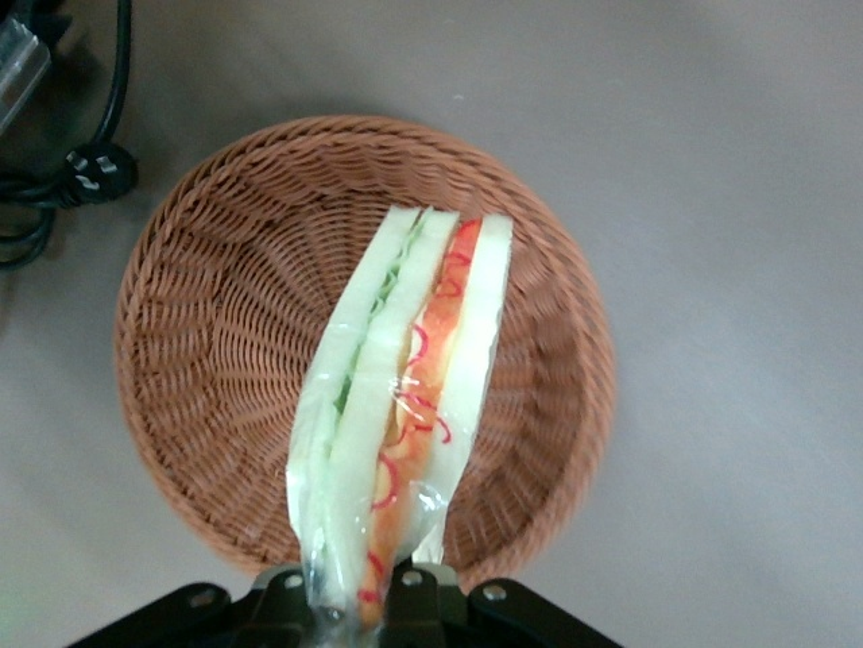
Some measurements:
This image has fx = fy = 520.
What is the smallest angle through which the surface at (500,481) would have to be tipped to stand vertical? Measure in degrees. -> 39 deg
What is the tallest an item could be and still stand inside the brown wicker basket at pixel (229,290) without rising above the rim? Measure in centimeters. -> 4 centimeters
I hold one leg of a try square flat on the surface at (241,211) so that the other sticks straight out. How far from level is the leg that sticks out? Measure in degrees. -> 28 deg
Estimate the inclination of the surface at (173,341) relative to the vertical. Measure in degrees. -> 31 deg
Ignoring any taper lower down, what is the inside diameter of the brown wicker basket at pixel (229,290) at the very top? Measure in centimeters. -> 26 centimeters
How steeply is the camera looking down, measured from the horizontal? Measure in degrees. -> 77 deg
